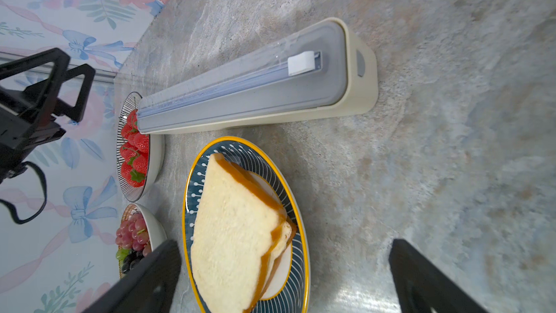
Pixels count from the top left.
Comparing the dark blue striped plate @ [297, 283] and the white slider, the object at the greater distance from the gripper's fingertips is the dark blue striped plate.
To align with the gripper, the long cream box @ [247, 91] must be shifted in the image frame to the right.
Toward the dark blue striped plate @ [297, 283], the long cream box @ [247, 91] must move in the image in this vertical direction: down.
